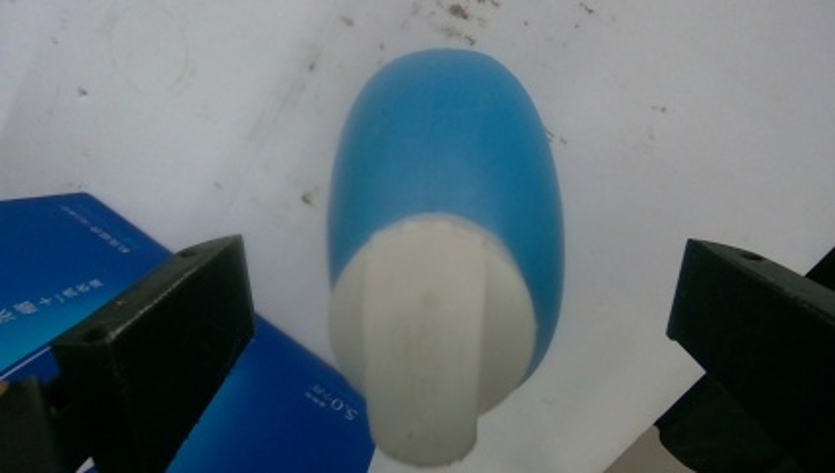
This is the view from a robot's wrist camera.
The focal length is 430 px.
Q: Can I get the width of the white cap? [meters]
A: 0.030m
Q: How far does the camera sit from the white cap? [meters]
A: 0.059m
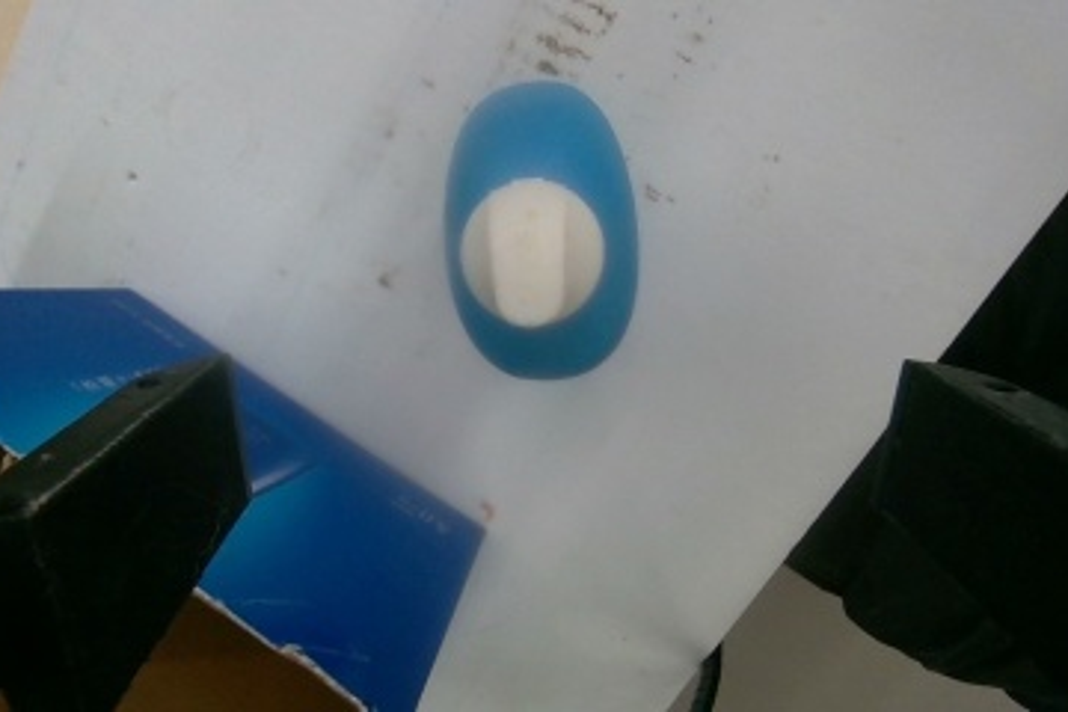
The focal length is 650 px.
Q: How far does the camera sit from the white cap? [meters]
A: 0.139m
